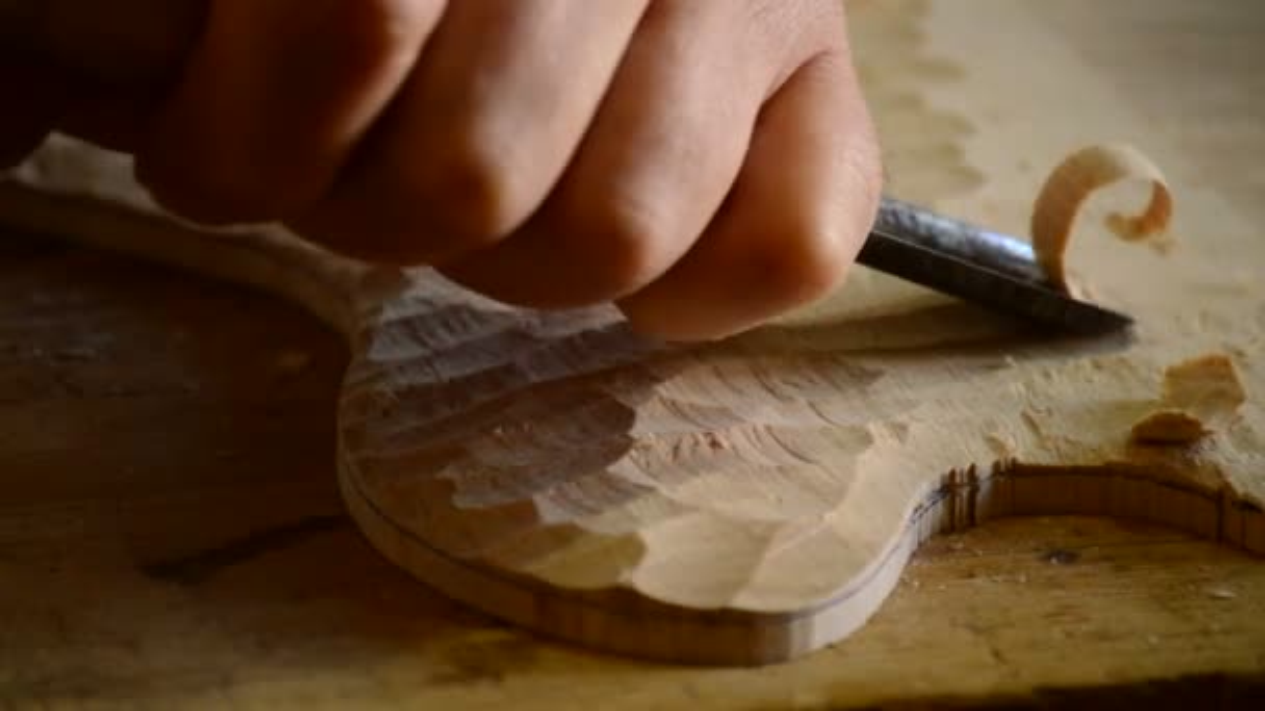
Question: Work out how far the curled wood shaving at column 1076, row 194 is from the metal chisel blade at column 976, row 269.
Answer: It comes to 0.7 in.

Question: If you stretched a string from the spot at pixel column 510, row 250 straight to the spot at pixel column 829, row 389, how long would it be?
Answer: It comes to 2.2 in.

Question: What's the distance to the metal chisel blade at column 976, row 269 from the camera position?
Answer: Approximately 16.8 in.

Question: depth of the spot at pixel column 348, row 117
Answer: Estimated at 14.0 in.

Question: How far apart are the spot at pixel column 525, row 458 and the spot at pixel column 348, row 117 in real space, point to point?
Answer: About 2.2 in apart.

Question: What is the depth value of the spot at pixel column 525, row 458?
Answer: Close to 15.2 in.

